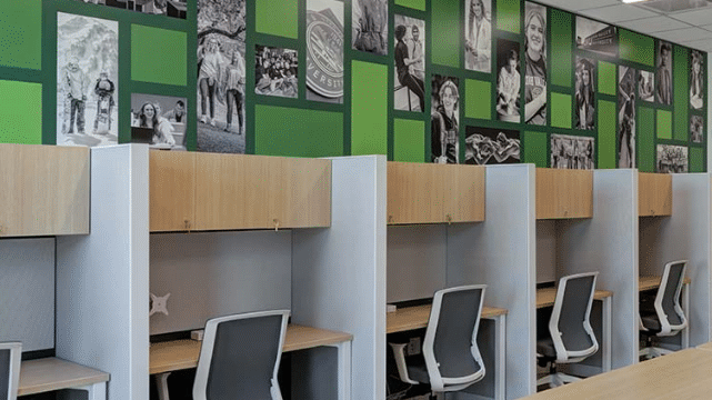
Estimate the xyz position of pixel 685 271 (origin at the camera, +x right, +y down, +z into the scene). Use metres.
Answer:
(3.02, 0.66, 7.02)

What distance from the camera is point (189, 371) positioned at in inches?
186

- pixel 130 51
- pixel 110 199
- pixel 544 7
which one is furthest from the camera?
pixel 544 7

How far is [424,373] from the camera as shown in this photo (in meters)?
5.08

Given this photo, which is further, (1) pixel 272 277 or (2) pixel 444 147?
(2) pixel 444 147

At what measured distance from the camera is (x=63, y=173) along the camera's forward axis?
3.95 metres

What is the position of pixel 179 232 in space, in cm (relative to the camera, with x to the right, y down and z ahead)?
(-92, 18, 457)

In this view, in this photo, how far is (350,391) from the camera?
15.3 feet

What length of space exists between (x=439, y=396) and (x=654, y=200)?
3.04 meters

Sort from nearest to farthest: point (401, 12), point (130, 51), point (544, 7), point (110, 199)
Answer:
point (110, 199) → point (130, 51) → point (401, 12) → point (544, 7)

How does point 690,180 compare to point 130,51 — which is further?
point 690,180

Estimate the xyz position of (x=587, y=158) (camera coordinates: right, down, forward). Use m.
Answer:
(2.14, -0.38, 7.23)

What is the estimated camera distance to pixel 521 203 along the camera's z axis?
5459mm

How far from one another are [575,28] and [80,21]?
4.44 metres

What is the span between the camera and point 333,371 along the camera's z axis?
476cm

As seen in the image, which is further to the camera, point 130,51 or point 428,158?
point 428,158

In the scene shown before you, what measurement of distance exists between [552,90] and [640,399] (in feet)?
14.4

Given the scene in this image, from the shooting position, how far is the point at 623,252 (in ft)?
20.6

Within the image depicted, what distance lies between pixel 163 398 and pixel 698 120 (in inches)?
275

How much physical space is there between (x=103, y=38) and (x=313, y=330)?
6.41ft

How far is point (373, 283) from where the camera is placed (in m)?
4.54

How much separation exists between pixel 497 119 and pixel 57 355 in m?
3.65

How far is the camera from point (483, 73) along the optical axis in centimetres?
635
